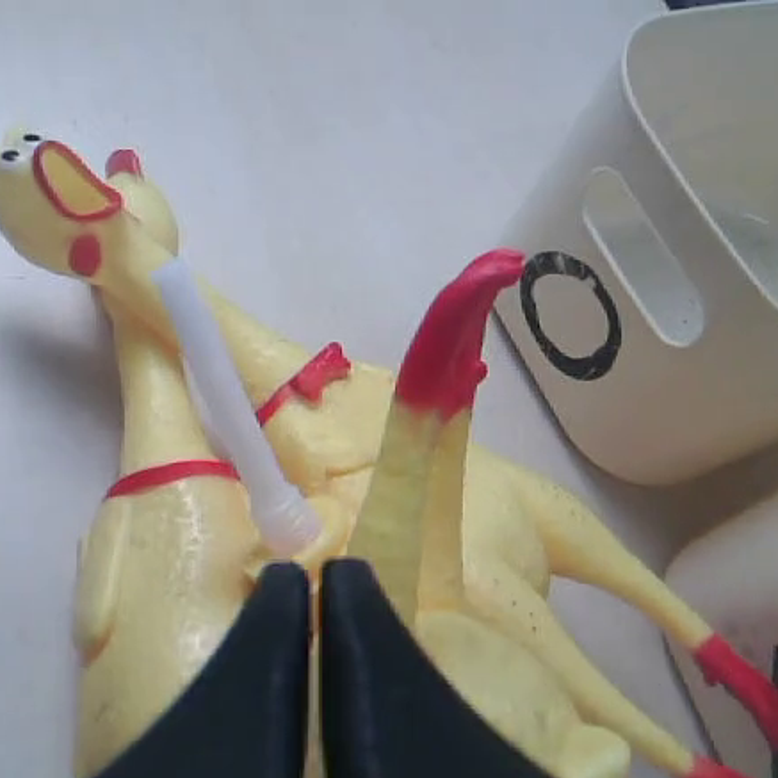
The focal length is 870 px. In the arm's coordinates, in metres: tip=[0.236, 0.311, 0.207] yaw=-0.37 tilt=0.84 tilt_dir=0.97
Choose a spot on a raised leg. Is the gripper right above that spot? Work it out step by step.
Raised leg: pixel (435, 385)
Going straight down, the gripper lands at: (145, 746)
Offset right in the picture ≈ 0.039 m
Offset up in the picture ≈ 0.061 m
Picture right, in the arm's axes = (cos(yaw), sin(yaw)) = (cos(-0.37), sin(-0.37)) = (0.932, -0.362)
Picture up, in the arm's axes = (-sin(yaw), cos(yaw)) = (0.362, 0.932)
Move = offset right × picture right + offset up × picture up = 0.039 × (0.932, -0.362) + 0.061 × (0.362, 0.932) = (0.058, 0.043) m
Goal = tip + move = (0.236, 0.311) + (0.058, 0.043) = (0.294, 0.354) m
Distance to move = √(0.058² + 0.043²) = 0.072 m
Lined up (within 0.02 m)? 0.072 ≥ 0.02, so no
